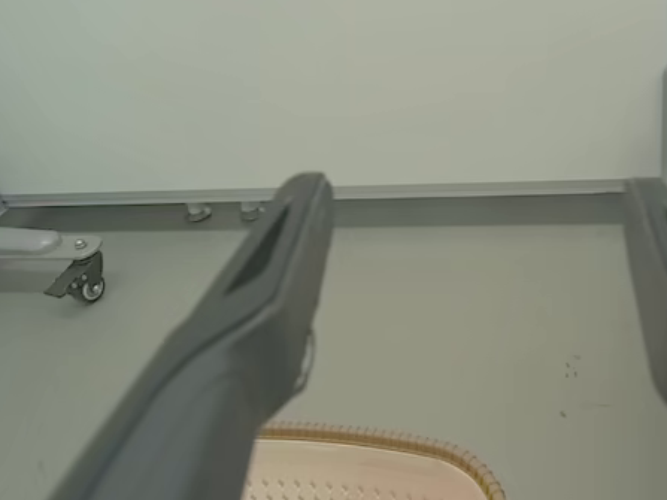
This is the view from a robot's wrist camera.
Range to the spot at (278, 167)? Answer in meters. 0.989
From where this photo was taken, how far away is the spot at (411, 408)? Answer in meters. 0.760
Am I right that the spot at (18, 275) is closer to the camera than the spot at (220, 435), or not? No.
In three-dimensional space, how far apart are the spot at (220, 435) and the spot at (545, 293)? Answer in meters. 0.811
